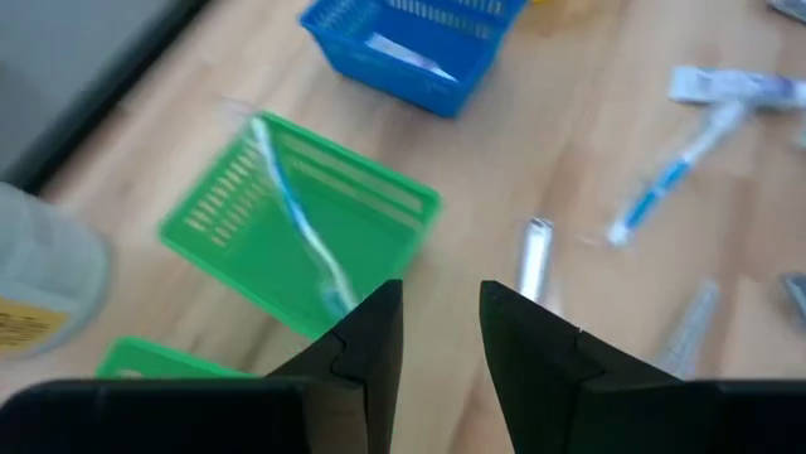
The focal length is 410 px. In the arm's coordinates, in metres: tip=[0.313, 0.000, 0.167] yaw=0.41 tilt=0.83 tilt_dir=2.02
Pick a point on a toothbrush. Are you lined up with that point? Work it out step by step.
Toothbrush: at (728, 114)
Going straight down, the gripper lands at: (433, 383)
Error right in the picture: about 0.234 m
Error up in the picture: about 0.190 m
Picture right, in the arm's axes = (cos(yaw), sin(yaw)) = (cos(0.41), sin(0.41)) = (0.917, 0.399)
Picture up, in the arm's axes = (-sin(yaw), cos(yaw)) = (-0.399, 0.917)
Move = error right * picture right + error up * picture up = 0.234 * (0.917, 0.399) + 0.190 * (-0.399, 0.917) = (0.139, 0.268) m
Target = tip + move = (0.313, 0.000) + (0.139, 0.268) = (0.452, 0.268) m
Length of the move = sqrt(0.139^2 + 0.268^2) = 0.302 m
Lined up (within 0.02 m)? 0.302 >= 0.02, so no
